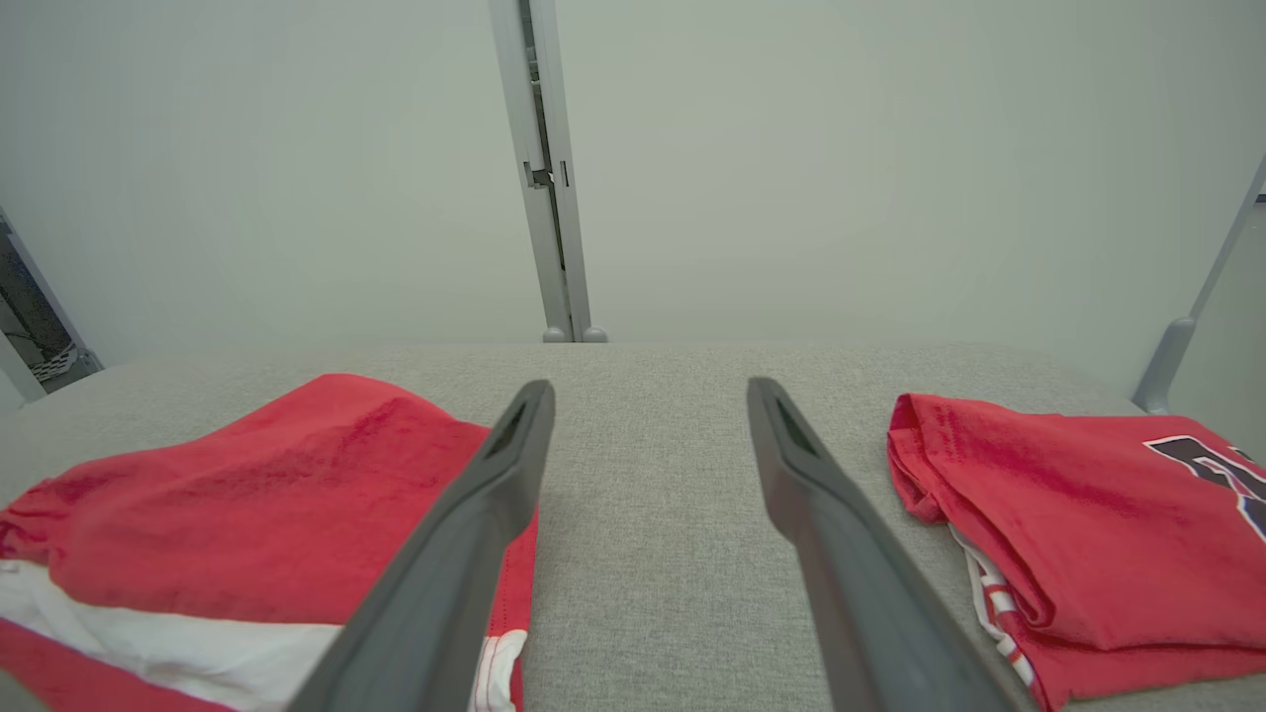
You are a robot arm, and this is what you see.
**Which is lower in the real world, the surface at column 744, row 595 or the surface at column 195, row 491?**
surface at column 744, row 595

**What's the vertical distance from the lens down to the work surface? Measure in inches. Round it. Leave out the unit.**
9

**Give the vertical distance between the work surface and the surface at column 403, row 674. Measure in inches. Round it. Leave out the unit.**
6

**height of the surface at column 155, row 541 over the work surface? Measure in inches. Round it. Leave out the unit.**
2

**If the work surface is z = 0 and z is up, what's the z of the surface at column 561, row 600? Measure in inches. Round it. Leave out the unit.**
0

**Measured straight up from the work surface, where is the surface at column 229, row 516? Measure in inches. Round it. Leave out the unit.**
2

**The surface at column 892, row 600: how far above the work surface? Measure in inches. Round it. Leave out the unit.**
6

